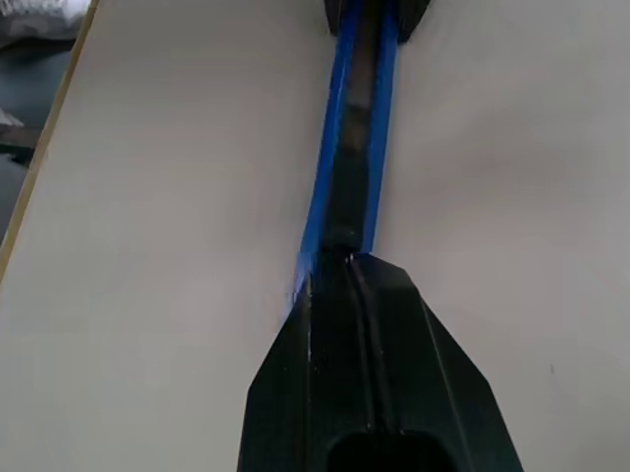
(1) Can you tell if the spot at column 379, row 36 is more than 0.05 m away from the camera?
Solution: yes
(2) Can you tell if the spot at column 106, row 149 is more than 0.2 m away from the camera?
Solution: no
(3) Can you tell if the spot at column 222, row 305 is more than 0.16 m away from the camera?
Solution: no
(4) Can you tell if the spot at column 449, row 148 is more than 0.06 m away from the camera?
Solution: yes
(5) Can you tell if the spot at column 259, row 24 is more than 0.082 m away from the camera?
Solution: yes
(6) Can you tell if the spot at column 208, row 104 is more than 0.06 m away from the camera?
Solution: yes
